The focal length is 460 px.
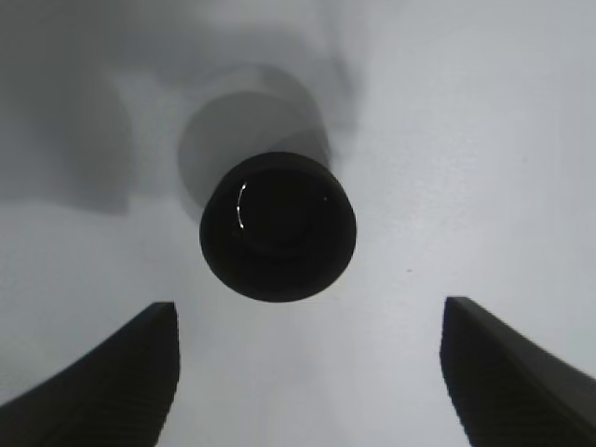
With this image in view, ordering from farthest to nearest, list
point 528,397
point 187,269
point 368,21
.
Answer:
point 187,269 > point 368,21 > point 528,397

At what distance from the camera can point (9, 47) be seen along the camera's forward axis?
0.559ft

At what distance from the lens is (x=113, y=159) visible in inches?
7.49

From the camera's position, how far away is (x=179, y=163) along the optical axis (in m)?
0.193

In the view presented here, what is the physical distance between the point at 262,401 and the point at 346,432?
52mm

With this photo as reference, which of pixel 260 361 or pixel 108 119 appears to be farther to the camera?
pixel 260 361

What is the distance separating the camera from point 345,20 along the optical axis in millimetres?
176

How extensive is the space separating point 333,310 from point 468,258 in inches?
2.67

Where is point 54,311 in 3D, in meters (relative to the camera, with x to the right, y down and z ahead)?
(-0.115, 0.049, 0.222)

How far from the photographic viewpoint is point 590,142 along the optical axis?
0.642 ft

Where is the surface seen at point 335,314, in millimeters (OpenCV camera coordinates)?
(18, 52, 227)

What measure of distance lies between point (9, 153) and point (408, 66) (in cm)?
16.1

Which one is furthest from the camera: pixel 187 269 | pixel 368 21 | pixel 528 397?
pixel 187 269

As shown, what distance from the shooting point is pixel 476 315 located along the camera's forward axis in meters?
0.104

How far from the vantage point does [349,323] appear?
230 millimetres

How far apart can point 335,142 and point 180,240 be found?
0.081 metres

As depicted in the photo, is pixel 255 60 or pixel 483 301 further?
pixel 483 301

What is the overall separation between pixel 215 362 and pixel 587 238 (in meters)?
0.186

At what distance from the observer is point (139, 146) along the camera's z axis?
0.190m

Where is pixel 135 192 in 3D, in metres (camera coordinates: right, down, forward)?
(-0.069, -0.006, 0.197)

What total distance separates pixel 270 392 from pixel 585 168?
7.25 inches

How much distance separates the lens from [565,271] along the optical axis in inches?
8.67

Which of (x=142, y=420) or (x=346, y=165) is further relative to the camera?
(x=346, y=165)
